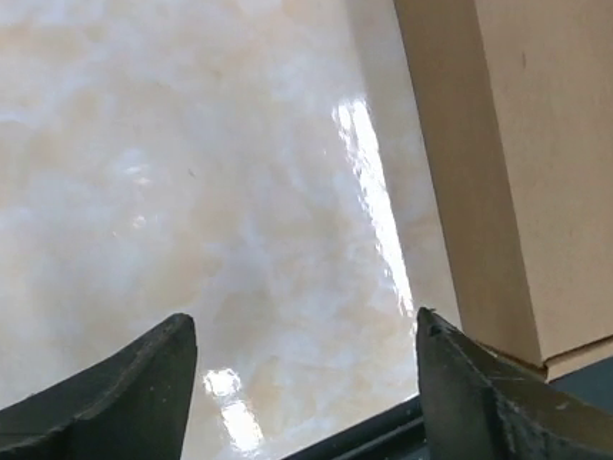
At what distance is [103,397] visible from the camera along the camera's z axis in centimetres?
8.7

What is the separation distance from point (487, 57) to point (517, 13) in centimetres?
1.7

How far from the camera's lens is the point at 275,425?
0.215 meters

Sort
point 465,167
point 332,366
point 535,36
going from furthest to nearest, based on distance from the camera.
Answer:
1. point 332,366
2. point 465,167
3. point 535,36

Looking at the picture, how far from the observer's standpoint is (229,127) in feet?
0.676

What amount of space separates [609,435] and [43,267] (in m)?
0.180

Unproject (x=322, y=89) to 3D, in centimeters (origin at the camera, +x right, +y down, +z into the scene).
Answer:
(0.6, -5.3, 21.4)

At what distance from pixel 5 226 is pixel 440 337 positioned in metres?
0.151

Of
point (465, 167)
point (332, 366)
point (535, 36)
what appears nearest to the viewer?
point (535, 36)

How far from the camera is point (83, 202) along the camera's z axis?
0.640 feet

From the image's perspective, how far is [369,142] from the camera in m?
0.219

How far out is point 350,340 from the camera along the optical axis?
0.726ft

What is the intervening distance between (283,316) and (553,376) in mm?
97

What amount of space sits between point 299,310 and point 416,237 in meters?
0.056

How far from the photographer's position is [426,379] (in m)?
0.134

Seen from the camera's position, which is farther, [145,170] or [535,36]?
[145,170]

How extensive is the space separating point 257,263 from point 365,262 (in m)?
0.043

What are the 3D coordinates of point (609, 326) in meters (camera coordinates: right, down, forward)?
(0.102, 0.033, 0.187)

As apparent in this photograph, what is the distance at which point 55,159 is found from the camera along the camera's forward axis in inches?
7.57

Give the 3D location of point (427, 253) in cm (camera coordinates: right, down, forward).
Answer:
(4.9, 1.0, 22.7)

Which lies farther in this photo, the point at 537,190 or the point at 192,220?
the point at 192,220

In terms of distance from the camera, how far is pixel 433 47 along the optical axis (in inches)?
7.86
